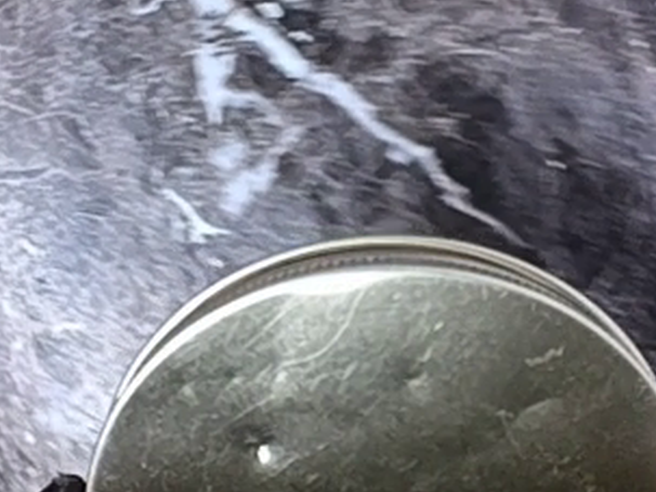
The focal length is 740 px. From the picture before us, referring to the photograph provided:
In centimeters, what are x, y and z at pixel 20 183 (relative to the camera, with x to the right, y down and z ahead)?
(-8.2, -1.5, 18.7)

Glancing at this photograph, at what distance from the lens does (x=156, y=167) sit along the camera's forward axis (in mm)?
185

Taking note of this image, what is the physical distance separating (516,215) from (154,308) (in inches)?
3.69

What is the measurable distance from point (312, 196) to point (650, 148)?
88 mm

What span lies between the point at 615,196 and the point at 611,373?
10.5cm

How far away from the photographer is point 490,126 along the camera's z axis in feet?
0.590

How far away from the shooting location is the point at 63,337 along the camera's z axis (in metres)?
0.187

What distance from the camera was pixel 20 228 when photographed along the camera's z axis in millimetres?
187

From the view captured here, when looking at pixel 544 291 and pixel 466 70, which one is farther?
pixel 466 70

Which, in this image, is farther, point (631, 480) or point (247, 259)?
point (247, 259)

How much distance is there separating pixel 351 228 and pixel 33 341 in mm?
90

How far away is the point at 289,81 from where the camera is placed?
0.598 feet

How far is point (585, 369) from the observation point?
3.34 inches

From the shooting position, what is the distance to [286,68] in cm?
18.2

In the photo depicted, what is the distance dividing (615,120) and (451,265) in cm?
11.4

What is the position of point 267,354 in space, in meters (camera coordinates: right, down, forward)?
(-0.007, 0.013, 0.088)

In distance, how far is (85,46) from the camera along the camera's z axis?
0.607 ft

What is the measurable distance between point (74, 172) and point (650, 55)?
154 mm

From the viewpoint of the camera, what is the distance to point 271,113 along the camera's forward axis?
0.183m

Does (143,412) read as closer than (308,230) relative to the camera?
Yes

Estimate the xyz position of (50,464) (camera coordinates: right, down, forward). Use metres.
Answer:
(-0.075, 0.061, 0.188)
